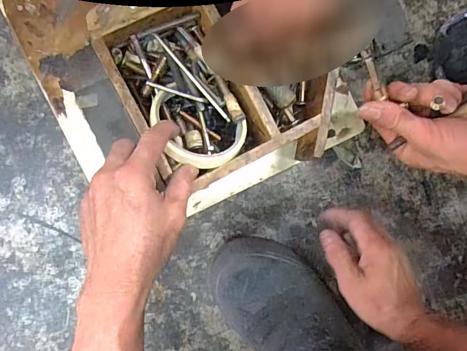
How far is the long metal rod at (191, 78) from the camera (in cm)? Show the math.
Opposite edges: (153, 33), (230, 121)
Real size: about 10.7 cm
Size in the image = sqrt((230 - 153)^2 + (121 - 33)^2) = 117 px
Focal length: about 400 px
Distance = focal length * real size / size in the image = 400 * 10.7 / 117 = 36.6 cm
